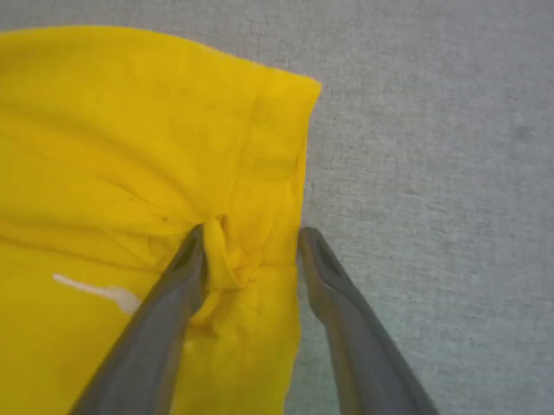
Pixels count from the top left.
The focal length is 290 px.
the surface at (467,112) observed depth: 4.9 in
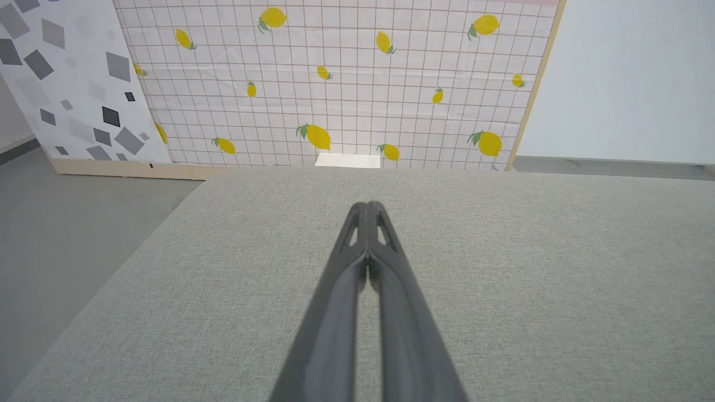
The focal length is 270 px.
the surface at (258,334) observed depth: 8.9 in
